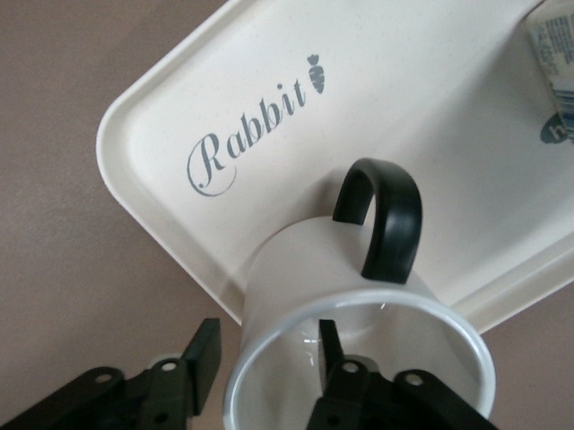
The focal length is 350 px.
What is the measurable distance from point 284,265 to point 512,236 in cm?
14.0

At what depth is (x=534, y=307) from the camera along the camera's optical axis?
0.22 metres

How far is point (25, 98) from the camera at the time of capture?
16.2 cm

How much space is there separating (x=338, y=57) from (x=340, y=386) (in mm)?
138

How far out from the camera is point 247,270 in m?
0.20

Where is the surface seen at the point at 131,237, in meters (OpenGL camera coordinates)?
(-0.087, -0.010, -0.189)

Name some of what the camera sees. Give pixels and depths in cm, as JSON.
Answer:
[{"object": "white cup", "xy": [313, 279], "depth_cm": 12.1}, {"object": "cream tray", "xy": [152, 116], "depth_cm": 16.5}]

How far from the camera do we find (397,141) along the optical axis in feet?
0.57

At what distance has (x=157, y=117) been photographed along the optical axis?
0.542ft

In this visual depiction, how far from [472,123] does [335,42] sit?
0.08 m

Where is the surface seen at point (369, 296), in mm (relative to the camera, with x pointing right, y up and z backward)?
(24, -24, -105)

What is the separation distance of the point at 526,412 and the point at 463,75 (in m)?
0.24

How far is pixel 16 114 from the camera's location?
16.4 centimetres

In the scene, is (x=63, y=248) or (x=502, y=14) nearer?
(x=502, y=14)

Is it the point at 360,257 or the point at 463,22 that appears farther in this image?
the point at 463,22

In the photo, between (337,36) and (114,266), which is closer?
(337,36)

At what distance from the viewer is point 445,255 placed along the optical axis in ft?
0.65

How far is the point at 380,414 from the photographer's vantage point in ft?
0.34
